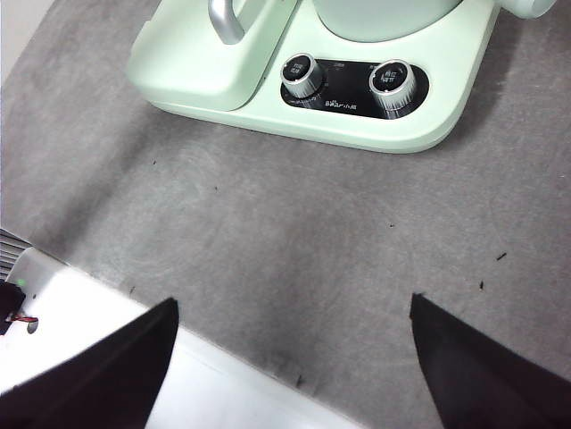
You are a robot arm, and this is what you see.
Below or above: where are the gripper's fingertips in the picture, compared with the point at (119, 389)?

above

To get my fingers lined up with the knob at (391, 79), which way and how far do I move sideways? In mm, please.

right 74mm

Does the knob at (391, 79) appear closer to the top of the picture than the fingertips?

yes

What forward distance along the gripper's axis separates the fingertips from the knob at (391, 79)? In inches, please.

9in

